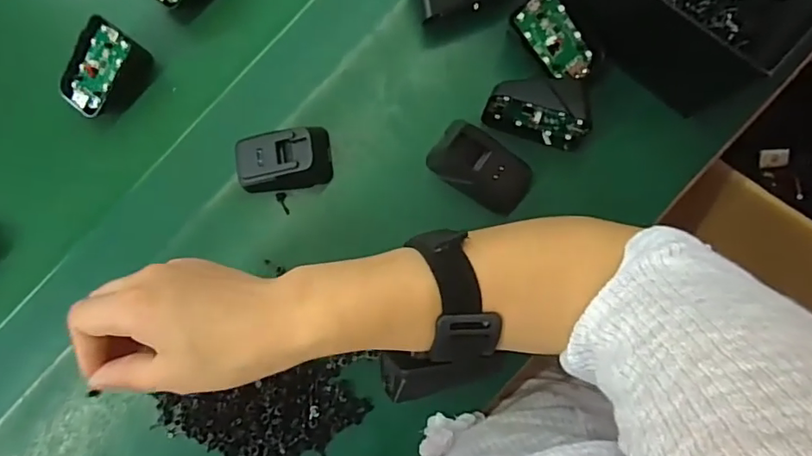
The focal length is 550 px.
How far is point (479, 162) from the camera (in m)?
0.36
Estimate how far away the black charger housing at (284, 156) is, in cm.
39.4
